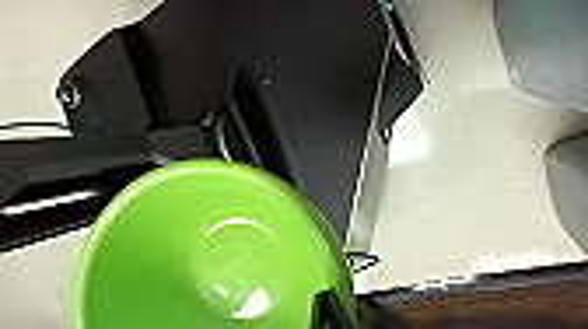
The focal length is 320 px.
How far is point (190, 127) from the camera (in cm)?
39.6
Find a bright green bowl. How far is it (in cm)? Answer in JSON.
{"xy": [211, 257], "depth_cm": 18.0}
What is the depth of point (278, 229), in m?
0.170
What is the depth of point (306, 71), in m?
0.428
